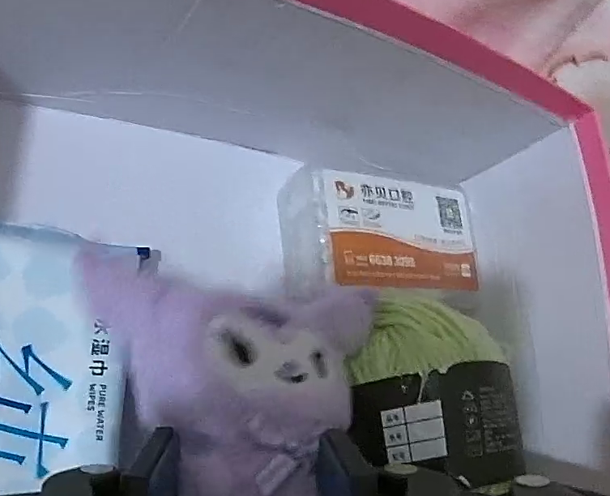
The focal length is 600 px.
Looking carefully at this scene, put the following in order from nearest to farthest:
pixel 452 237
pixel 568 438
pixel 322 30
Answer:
1. pixel 322 30
2. pixel 568 438
3. pixel 452 237

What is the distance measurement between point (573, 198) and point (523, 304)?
0.165 ft

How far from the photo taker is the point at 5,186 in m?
0.204

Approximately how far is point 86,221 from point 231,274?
0.061 meters

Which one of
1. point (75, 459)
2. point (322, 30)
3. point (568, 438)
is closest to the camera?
point (75, 459)

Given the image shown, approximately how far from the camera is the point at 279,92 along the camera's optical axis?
0.729 feet

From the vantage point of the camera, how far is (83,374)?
7.13 inches

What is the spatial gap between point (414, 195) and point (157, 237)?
11.1 centimetres

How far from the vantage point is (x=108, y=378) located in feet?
0.602

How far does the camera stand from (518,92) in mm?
222

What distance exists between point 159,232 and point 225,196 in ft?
0.111

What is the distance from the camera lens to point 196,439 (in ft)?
0.427

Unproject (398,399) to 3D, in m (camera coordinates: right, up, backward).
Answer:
(0.032, -0.050, -0.197)

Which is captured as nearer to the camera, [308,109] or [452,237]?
[308,109]

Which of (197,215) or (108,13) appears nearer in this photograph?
(108,13)

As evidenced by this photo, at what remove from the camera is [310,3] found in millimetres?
178

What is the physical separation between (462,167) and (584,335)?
99 mm

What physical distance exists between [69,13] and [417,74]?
4.78 inches

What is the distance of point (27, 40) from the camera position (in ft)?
0.594

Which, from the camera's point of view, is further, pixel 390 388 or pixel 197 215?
pixel 197 215

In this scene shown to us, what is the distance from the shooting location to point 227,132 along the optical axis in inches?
9.82

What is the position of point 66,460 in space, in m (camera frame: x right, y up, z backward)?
(-0.074, -0.065, -0.168)

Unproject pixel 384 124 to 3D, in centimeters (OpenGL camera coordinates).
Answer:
(3.3, 5.1, -24.4)
